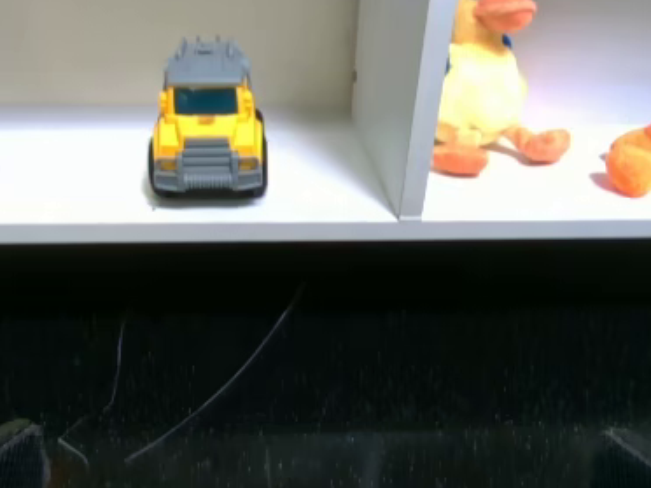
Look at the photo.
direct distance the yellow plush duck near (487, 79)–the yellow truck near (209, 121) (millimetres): 173
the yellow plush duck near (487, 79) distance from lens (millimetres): 336
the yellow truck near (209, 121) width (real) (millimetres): 52
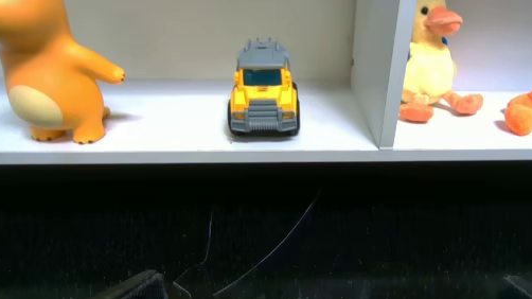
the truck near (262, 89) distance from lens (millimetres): 280
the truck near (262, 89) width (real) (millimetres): 52
